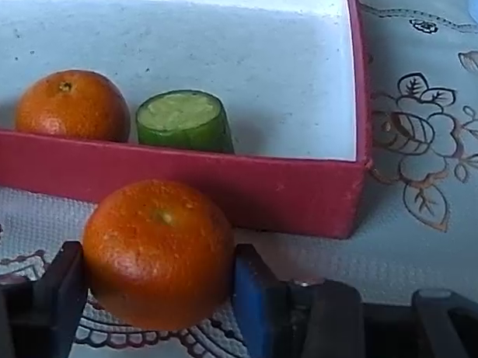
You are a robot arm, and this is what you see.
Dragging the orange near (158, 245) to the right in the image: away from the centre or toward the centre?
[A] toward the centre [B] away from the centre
A
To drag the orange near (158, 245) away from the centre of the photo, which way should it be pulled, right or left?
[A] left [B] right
A
